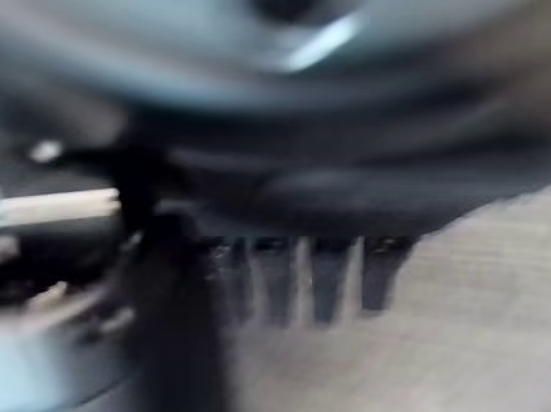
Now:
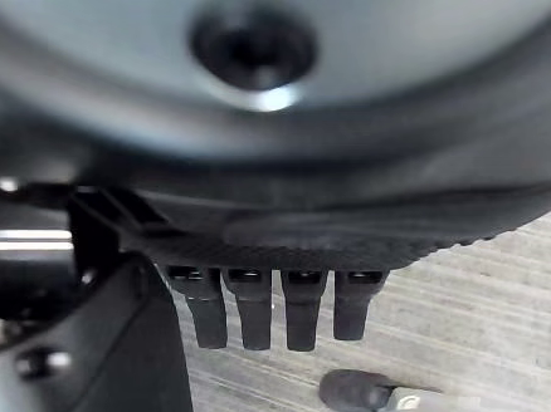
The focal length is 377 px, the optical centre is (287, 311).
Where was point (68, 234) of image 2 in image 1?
moved
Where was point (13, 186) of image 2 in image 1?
moved
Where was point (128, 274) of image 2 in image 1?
on the gripper
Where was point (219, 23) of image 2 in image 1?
out of view
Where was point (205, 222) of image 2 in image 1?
on the gripper
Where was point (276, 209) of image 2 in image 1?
on the gripper
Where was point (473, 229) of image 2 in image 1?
on the gripper
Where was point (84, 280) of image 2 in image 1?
on the gripper
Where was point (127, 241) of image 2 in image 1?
on the gripper
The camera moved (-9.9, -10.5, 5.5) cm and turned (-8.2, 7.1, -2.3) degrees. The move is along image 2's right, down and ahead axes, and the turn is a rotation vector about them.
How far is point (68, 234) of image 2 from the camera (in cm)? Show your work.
Match in image 1: it moved, so can't triangulate
Estimated depth ≈ 5.5 cm
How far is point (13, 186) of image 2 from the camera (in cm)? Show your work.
Match in image 1: it moved, so can't triangulate
Estimated depth ≈ 5.4 cm
